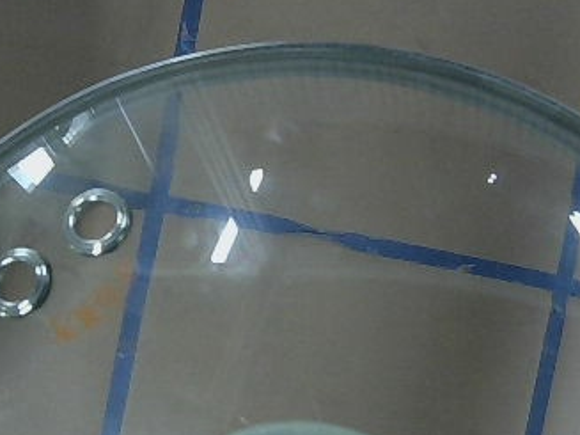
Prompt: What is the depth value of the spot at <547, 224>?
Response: 46.5 centimeters

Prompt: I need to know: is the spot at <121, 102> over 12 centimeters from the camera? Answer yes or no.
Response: yes

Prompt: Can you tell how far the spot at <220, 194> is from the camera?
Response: 39.7 centimeters

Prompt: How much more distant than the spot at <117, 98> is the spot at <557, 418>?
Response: 28.1 centimeters

